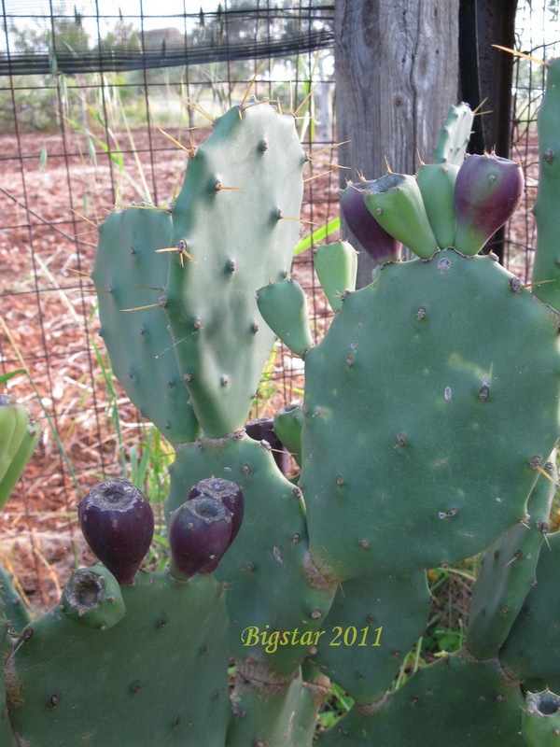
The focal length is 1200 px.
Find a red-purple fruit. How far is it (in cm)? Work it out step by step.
Location: (484, 199)
Endpoints: (464, 253), (500, 157)
Apparent span = sqrt((500 - 464)^2 + (253 - 157)^2) = 103 px
Actual span: about 5.6 cm
Depth = focal length * actual span / apparent span = 1200 * 5.6 / 103 = 65.2 cm
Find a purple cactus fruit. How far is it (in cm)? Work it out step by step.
Location: (118, 526)
Endpoints: (107, 480), (130, 584)
Apparent span = sqrt((130 - 107)^2 + (584 - 480)^2) = 107 px
Actual span: about 5.5 cm
Depth = focal length * actual span / apparent span = 1200 * 5.5 / 107 = 61.7 cm
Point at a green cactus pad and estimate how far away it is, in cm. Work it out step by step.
Location: (231, 256)
Endpoints: (206, 435), (257, 102)
Apparent span = sqrt((257 - 206)^2 + (435 - 102)^2) = 337 px
Actual span: about 23.0 cm
Depth = focal length * actual span / apparent span = 1200 * 23.0 / 337 = 81.9 cm
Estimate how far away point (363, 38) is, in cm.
101.7
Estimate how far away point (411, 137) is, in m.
1.03
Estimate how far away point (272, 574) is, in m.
0.79
